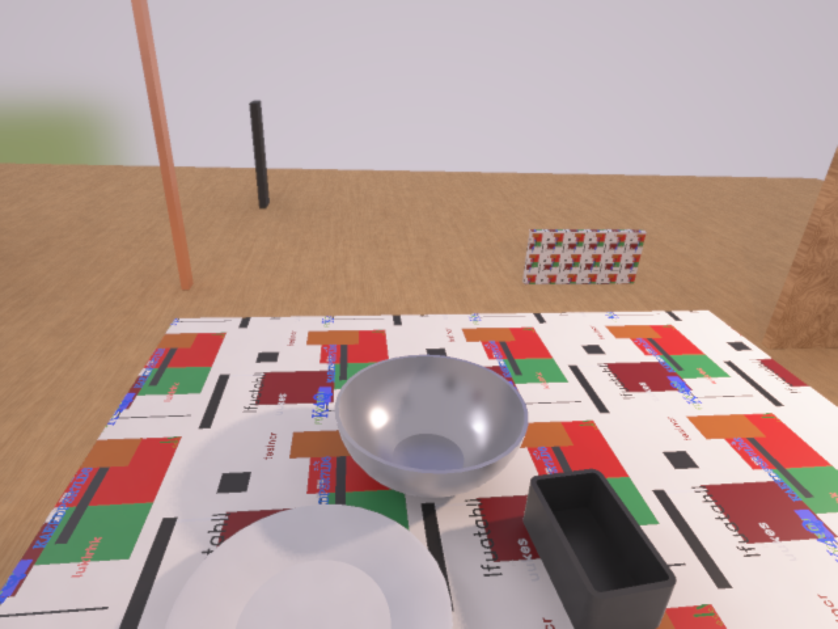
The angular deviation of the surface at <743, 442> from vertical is 90 deg.
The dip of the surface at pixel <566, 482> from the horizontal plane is 89 deg.
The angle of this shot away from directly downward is 63 deg.
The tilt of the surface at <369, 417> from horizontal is 51 deg.
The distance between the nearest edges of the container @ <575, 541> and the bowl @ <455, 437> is 0.018m.
